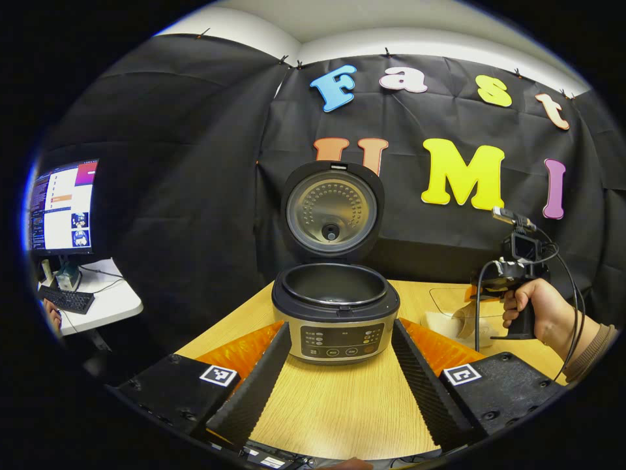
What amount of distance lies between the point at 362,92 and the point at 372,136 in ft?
0.98

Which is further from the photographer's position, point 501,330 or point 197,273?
point 197,273

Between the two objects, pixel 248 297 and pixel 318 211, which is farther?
pixel 248 297

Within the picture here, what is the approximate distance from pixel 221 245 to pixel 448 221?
914 millimetres

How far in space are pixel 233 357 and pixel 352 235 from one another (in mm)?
388

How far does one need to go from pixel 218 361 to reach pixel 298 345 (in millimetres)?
208

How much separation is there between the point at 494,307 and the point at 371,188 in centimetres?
55.5

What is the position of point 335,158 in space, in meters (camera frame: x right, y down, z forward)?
(0.084, -0.361, 0.801)

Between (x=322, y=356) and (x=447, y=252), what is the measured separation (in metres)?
0.63

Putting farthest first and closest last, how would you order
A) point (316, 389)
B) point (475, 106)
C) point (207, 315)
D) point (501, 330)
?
point (207, 315) → point (475, 106) → point (501, 330) → point (316, 389)

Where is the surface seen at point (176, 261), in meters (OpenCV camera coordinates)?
(-0.581, 0.119, 0.726)

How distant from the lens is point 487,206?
0.54 metres

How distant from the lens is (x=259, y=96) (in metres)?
0.82

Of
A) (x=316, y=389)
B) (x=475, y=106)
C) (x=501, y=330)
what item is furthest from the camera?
(x=475, y=106)

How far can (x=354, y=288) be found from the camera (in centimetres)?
39.7

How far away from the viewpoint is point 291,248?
45.3 cm

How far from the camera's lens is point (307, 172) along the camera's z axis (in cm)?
37.7

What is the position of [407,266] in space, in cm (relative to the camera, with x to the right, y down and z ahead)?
(35.9, 13.6, 72.2)

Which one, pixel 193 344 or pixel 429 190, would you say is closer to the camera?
pixel 193 344

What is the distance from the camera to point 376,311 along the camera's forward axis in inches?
10.04

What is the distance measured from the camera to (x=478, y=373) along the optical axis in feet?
0.15

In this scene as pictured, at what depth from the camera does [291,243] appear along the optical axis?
44.6 cm

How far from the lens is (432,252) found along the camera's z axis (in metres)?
0.67
